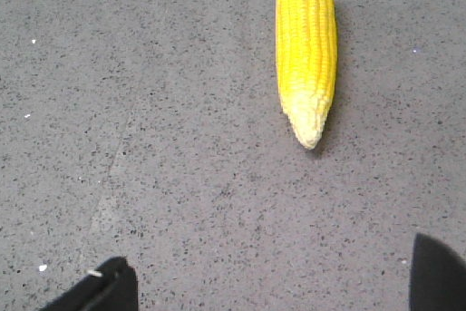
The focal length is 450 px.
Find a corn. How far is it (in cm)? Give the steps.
Location: (305, 37)
Edge pixels: (276, 55), (336, 55)
Size in pixels = 336 - 276 = 60 px
Actual size ~ 4.5 cm
Distance = focal length * actual size / size in pixels = 450 * 4.5 / 60 = 33.8 cm
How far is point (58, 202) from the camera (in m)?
0.30
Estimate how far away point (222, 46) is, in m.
0.39
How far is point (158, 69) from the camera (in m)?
0.38
